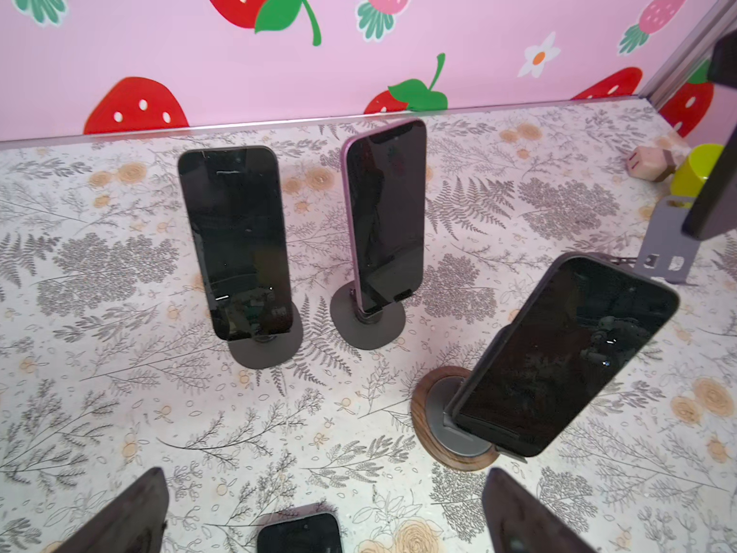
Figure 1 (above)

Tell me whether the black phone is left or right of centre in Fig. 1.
left
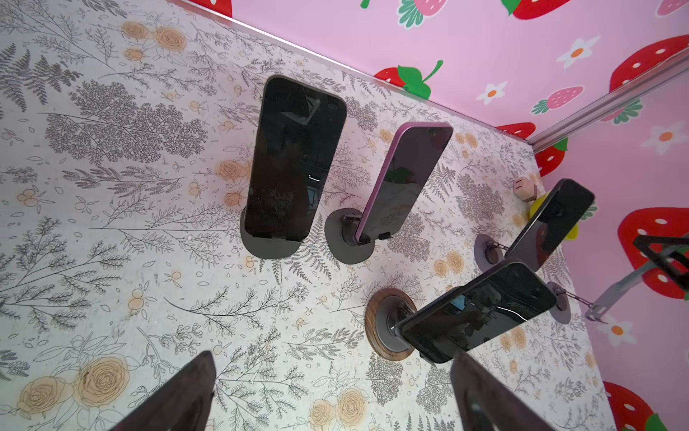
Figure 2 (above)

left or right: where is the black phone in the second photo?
right
